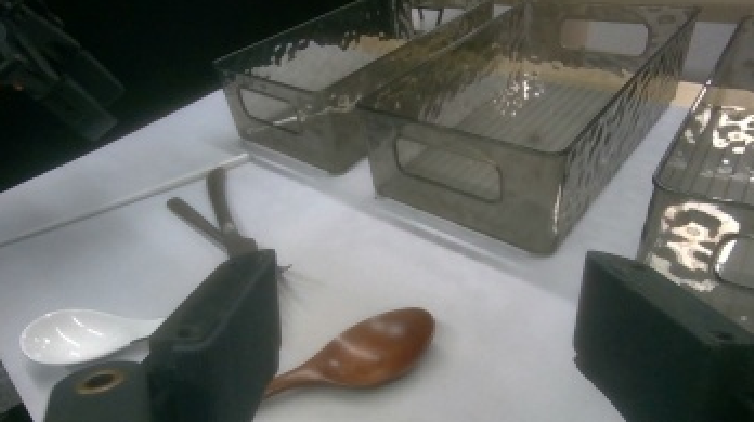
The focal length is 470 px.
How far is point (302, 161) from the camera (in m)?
0.427
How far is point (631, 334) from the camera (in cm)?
8.3
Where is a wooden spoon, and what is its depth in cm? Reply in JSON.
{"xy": [373, 351], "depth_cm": 24.4}
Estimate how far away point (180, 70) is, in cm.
70.3
